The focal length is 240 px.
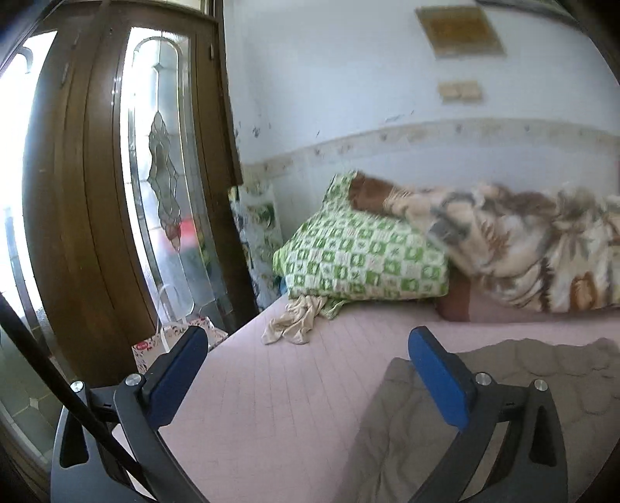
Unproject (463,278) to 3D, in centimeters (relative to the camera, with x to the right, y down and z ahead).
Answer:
(41.7, 5.2, 54.2)

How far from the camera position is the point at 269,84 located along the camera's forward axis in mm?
950

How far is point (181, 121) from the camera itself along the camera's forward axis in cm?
78.6

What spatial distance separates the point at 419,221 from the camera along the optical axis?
1.846 ft

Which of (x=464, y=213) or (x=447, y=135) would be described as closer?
(x=464, y=213)

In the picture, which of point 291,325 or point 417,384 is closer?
point 417,384

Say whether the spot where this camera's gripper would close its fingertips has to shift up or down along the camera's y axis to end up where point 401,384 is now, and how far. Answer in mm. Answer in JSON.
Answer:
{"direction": "down", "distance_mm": 155}

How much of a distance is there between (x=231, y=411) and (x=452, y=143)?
102.9 cm

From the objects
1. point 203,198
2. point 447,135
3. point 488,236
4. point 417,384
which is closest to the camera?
point 417,384

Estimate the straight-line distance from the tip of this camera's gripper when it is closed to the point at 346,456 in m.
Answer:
0.29

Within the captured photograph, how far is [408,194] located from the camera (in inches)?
25.47

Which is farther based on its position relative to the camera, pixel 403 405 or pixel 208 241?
pixel 208 241

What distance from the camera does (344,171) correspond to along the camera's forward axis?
3.037 feet

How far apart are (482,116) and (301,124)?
0.77 metres

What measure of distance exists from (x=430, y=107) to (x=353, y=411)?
971 mm

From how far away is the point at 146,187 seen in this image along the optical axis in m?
0.71

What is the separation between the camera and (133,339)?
661 mm

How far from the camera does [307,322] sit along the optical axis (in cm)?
63.6

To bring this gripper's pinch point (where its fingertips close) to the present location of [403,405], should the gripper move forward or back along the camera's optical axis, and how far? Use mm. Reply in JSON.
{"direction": "forward", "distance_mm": 128}

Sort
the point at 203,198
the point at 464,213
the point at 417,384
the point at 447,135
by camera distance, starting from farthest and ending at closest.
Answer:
1. the point at 203,198
2. the point at 447,135
3. the point at 464,213
4. the point at 417,384

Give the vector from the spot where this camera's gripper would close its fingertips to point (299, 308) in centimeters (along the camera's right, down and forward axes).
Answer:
(-2.6, 11.4, 56.5)

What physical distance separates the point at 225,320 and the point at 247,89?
120.2 cm

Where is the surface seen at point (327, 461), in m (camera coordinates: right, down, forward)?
(0.028, 0.299, 0.257)

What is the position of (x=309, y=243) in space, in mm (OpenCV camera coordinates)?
(3, -47, 739)

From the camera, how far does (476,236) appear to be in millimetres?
511

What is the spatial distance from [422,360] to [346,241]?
1.895 ft

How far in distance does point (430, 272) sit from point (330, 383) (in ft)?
1.09
